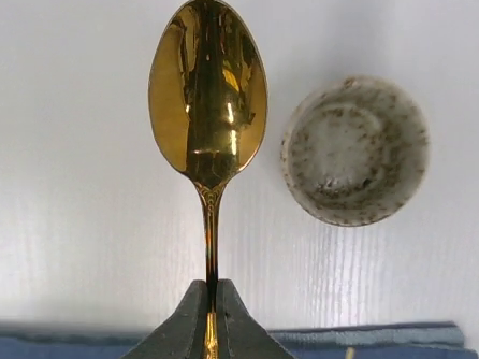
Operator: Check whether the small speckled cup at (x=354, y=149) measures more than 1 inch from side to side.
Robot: Yes
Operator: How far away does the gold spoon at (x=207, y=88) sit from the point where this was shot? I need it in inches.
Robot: It's roughly 4.5 inches from the lens.
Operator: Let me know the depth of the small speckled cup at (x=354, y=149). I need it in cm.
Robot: Roughly 24.5 centimeters.
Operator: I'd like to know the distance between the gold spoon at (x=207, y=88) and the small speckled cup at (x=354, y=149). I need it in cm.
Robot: Somewhere around 15.4 centimeters.
